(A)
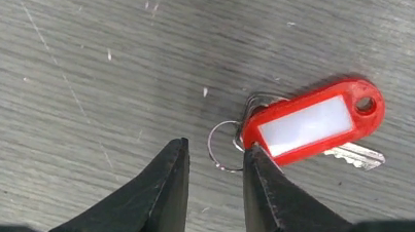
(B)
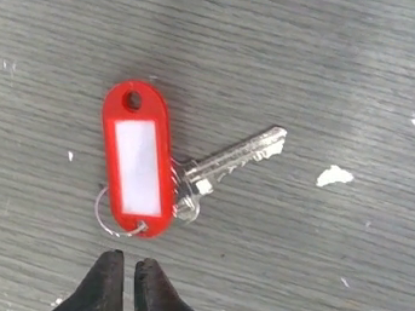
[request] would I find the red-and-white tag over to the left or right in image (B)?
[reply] left
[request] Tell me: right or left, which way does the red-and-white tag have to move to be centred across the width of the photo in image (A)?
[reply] left
